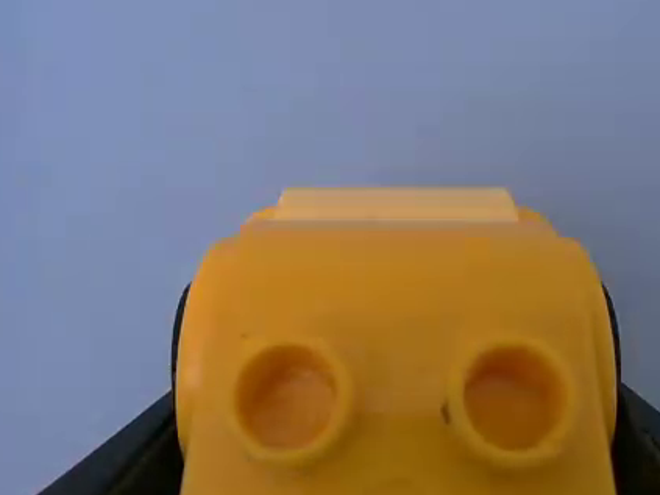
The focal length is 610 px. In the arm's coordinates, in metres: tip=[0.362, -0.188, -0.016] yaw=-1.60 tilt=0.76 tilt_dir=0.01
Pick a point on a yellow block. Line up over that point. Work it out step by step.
Yellow block: pixel (398, 313)
Spot straight below the gripper: (396, 419)
Gap right in the picture ≈ 0.002 m
Gap up in the picture ≈ 0.012 m
Picture right, in the arm's axes = (cos(yaw), sin(yaw)) = (cos(-1.60), sin(-1.60)) = (-0.029, -1.000)
Picture up, in the arm's axes = (-sin(yaw), cos(yaw)) = (1.000, -0.029)
Move = gap right · picture right + gap up · picture up = 0.002 · (-0.029, -1.000) + 0.012 · (1.000, -0.029) = (0.012, -0.002) m
New position = tip + move = (0.362, -0.188) + (0.012, -0.002) = (0.374, -0.190) m
Length of the move = √(0.012² + (-0.002)²) = 0.012 m
Lined up before the move (within 0.02 m)? 0.012 < 0.02, so yes
